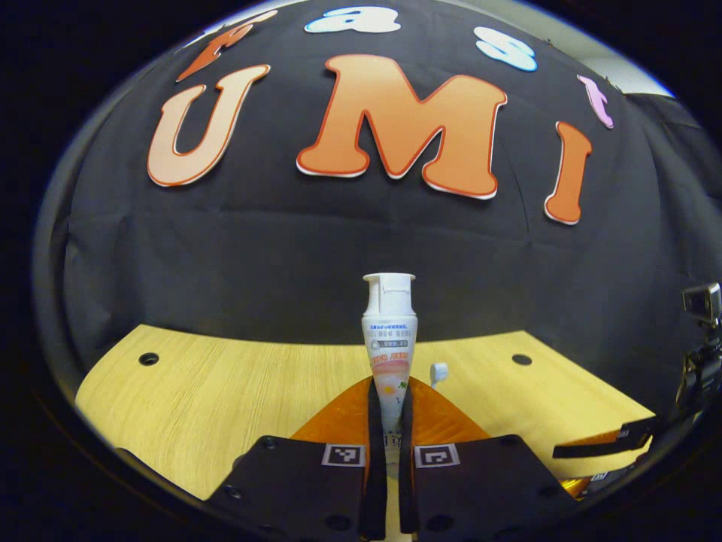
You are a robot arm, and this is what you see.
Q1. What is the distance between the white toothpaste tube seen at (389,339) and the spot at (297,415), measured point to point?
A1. 0.343 metres

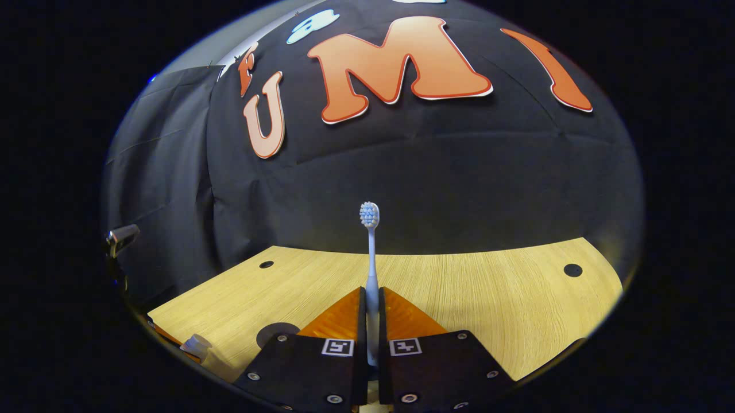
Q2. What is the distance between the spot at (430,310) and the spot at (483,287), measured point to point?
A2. 0.114 metres

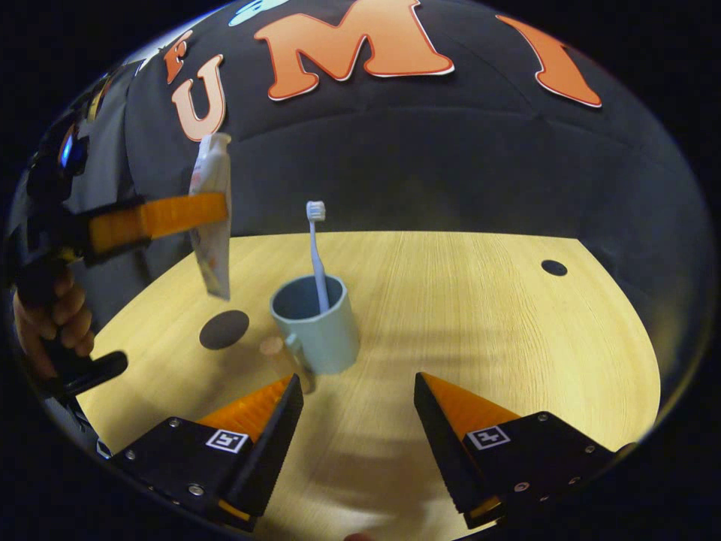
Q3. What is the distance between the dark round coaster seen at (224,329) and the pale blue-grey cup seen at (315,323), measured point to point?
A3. 0.248 metres

